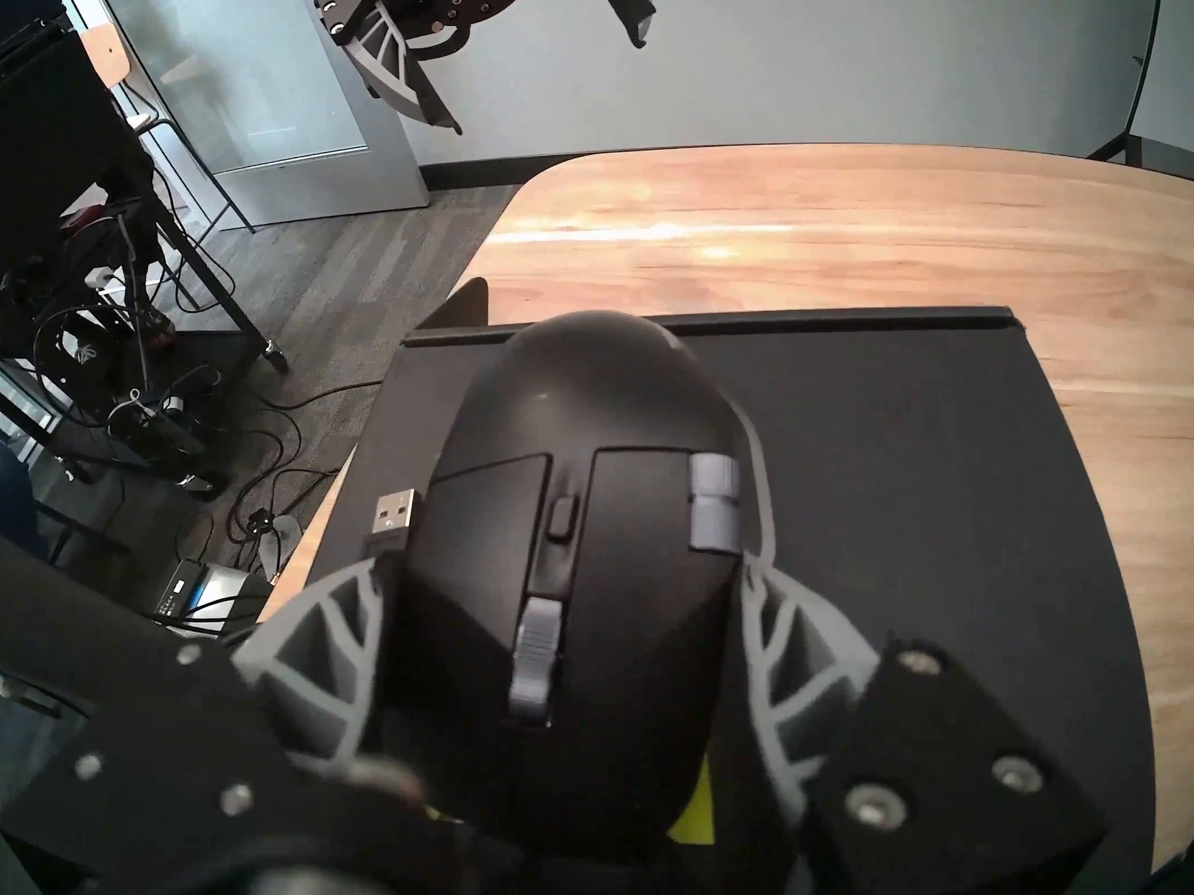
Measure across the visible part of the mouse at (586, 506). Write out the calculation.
Real size: about 10.5 cm
Edges: (513, 841), (628, 315)
Apparent size = sqrt((628 - 513)^2 + (841 - 315)^2) = 538 px
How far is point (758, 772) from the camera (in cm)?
6.5
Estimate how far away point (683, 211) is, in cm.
47.7
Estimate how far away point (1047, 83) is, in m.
1.28
